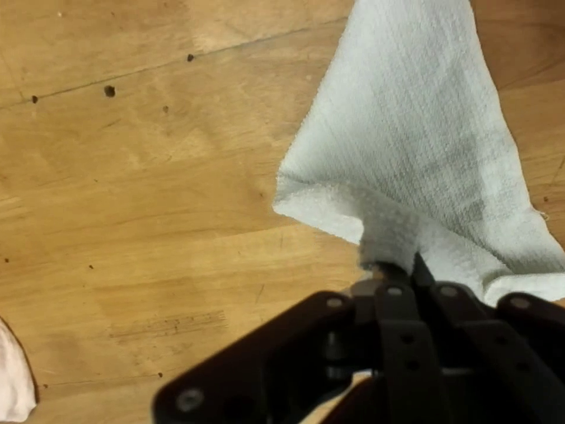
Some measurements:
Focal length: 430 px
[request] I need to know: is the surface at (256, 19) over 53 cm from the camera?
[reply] no
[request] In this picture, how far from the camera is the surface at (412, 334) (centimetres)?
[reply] 9.7 cm
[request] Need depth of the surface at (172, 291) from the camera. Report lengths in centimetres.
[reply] 44.0 cm
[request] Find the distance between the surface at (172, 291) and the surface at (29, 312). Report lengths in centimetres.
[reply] 17.3 cm
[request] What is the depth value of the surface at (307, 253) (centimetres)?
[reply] 39.2 cm
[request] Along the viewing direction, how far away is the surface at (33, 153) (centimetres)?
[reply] 40.9 cm
